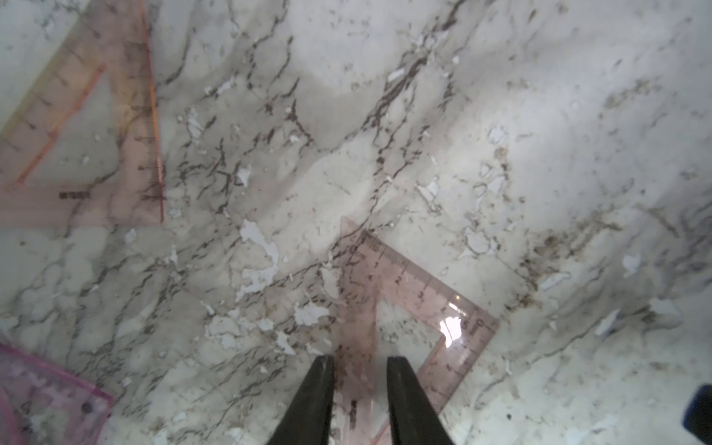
Lateral offset direction of the ruler seen at column 105, row 45 relative to the TCP: left or right?
=> Left.
How far is the ruler seen at column 105, row 45 from the tool's pointing line, up or down, in the wrist camera image in millimeters? Spell it out.
=> Up: one hundred two millimetres.
How far ahead along the tool axis is the ruler seen at column 105, row 45 from the TCP in millimeters? Spell it out.
=> Forty-five millimetres.
